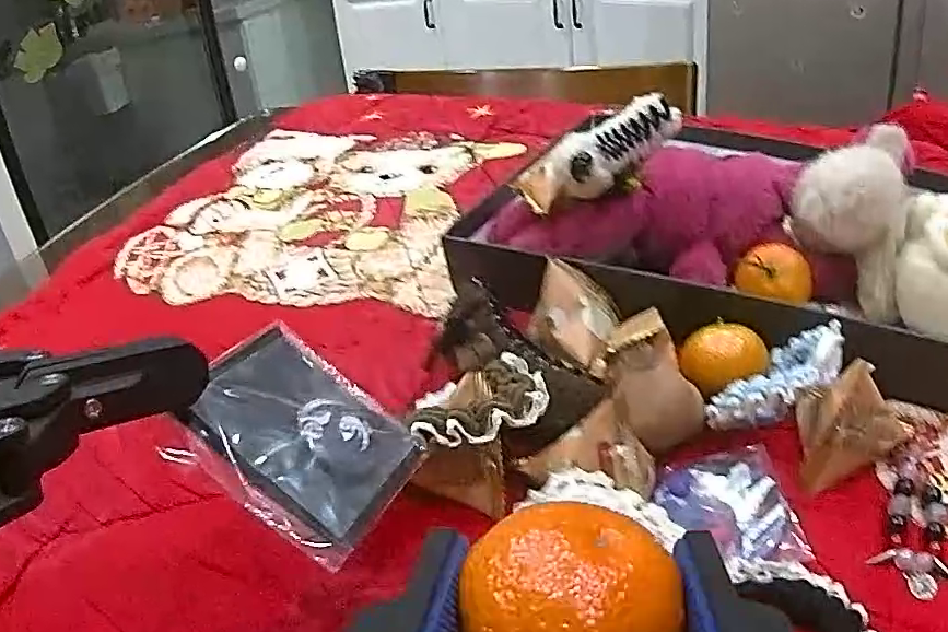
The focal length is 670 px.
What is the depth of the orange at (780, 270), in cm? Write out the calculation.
Physical size ≈ 4.0 cm
Edge pixels: (737, 263), (814, 277)
Size in the image = sqrt((814 - 737)^2 + (277 - 263)^2) = 78 px
Distance = focal length * physical size / size in the image = 670 * 4.0 / 78 = 34.4 cm
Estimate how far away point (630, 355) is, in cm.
29.5
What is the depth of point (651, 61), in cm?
170.6
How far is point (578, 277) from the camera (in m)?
0.33
